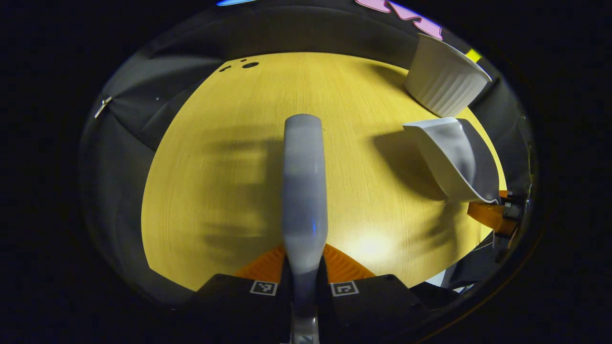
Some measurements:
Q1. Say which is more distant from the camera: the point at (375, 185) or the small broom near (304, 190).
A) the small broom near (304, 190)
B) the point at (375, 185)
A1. B

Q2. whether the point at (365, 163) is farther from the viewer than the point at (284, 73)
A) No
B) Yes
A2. A

